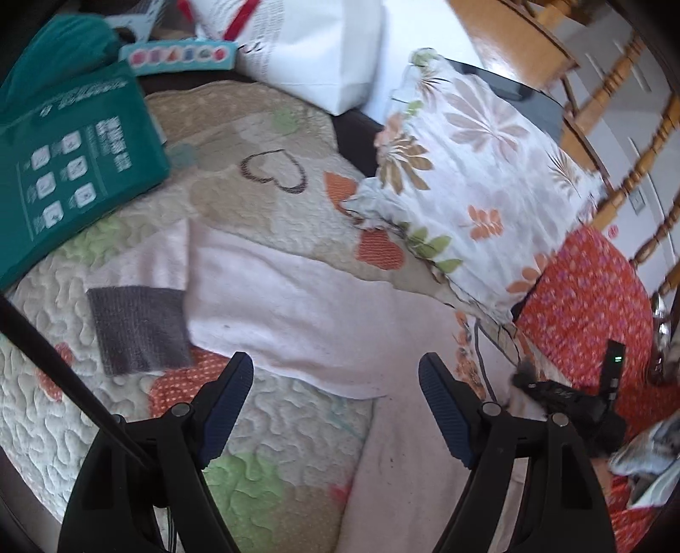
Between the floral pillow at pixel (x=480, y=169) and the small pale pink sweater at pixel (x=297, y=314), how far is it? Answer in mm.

Close to 378mm.

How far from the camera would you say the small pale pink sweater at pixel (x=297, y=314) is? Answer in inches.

That's 10.1in.

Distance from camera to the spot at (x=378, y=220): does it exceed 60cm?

no

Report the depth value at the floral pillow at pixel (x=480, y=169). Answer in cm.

Around 36.4cm.

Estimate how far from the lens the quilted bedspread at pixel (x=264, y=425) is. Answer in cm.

Maybe 18.1cm.

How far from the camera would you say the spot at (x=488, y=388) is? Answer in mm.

Looks like 338mm.

